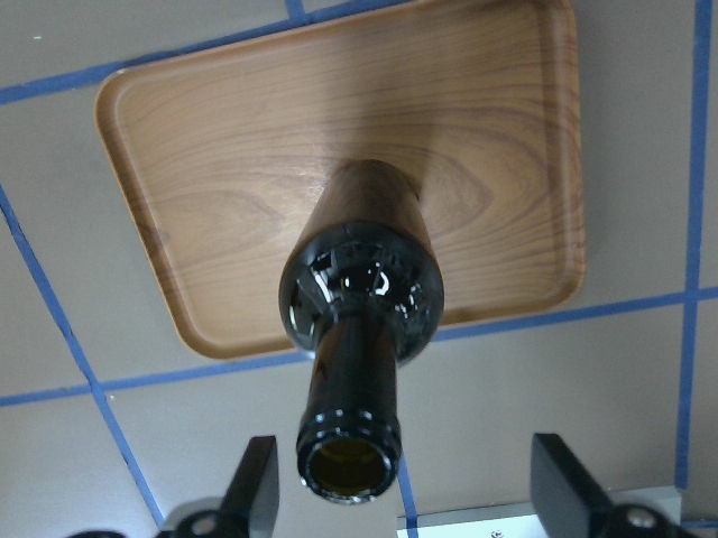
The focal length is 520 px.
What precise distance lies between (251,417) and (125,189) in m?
0.213

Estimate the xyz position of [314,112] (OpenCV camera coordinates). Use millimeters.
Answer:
(-32, -102, 340)

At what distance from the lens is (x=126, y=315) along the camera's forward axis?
0.409 meters

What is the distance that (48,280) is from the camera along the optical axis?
1.308 ft

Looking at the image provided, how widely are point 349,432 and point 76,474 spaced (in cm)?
45.7

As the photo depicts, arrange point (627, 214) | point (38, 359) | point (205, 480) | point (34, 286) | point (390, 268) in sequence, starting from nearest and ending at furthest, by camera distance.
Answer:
1. point (390, 268)
2. point (627, 214)
3. point (34, 286)
4. point (38, 359)
5. point (205, 480)

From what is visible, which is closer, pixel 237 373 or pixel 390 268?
pixel 390 268

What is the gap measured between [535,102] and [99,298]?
1.145 feet

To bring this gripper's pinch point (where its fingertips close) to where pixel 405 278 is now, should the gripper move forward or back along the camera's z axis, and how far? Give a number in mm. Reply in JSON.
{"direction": "forward", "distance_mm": 47}

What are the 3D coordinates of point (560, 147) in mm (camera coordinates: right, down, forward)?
(130, -80, 343)

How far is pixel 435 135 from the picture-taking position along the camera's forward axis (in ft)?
1.125

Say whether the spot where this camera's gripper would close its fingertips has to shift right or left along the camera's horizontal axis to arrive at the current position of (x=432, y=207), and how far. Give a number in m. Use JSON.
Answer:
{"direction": "right", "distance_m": 0.036}

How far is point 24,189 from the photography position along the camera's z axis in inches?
14.55

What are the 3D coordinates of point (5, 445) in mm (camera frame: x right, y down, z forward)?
(-326, 162, 469)

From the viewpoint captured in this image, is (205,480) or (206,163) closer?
(206,163)

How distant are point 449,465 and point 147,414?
26.8cm

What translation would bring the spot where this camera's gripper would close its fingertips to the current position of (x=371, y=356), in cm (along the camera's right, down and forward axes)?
(-0.9, -3.0, 0.6)

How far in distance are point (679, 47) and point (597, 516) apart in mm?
315

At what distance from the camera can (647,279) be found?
15.04 inches

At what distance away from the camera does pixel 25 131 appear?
0.353 meters

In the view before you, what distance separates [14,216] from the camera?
37.8 cm

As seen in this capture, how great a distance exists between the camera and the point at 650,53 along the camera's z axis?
0.320m

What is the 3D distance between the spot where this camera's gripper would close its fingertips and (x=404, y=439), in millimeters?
305

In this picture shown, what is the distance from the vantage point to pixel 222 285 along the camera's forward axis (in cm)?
39.4

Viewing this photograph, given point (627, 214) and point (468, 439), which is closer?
point (627, 214)

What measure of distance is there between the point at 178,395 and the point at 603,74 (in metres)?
0.400

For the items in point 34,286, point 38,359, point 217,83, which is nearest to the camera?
point 217,83
